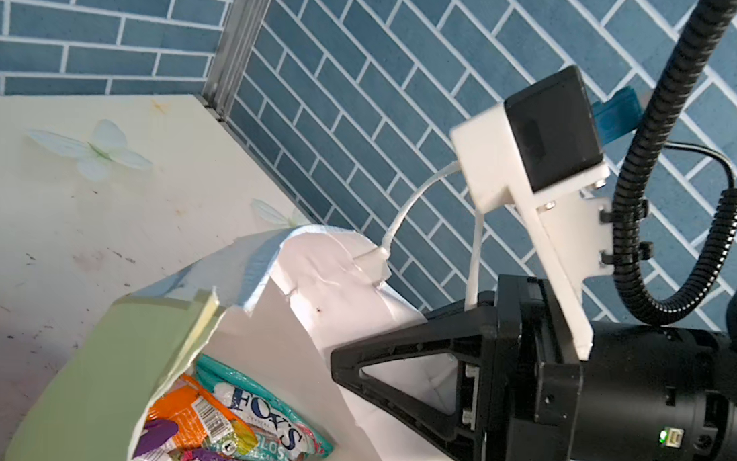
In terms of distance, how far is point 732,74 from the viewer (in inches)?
18.93

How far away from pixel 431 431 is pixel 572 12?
1.743 feet

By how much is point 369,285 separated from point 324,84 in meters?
0.598

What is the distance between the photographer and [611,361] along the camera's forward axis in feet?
0.512

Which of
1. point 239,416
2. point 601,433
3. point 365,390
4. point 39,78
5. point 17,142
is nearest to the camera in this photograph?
point 601,433

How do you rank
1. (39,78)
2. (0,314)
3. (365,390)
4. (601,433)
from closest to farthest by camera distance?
(601,433) → (365,390) → (0,314) → (39,78)

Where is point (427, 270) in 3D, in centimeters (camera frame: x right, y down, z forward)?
(9.8, 6.5, 72.2)

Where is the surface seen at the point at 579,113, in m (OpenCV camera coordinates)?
(0.066, -0.033, 0.141)

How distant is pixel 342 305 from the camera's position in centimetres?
19.0

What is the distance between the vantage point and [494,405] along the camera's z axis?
0.163 metres

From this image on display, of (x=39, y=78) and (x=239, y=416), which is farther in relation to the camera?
(x=39, y=78)

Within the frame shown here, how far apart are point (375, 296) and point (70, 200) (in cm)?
45.3

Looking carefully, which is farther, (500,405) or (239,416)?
(239,416)

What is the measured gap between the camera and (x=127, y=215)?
1.788 ft

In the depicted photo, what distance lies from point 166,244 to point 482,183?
0.470m

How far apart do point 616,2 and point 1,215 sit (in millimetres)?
658

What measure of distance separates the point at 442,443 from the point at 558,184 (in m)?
0.108

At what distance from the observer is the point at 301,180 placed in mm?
803

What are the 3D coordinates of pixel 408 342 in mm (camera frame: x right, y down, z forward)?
(17, 44, 181)

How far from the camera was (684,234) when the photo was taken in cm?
52.9

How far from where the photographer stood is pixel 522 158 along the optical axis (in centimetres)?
14.8

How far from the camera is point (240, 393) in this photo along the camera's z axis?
322 mm

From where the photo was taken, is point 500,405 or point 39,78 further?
point 39,78
